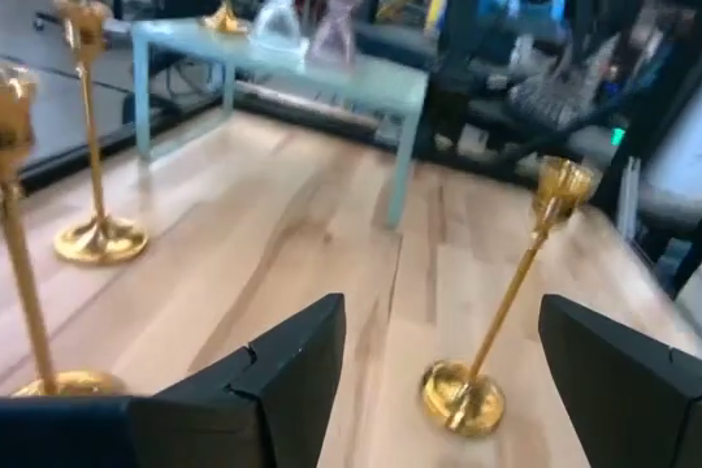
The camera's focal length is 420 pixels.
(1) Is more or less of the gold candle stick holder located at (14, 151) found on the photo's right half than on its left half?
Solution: less
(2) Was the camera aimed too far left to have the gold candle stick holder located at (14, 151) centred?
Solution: no
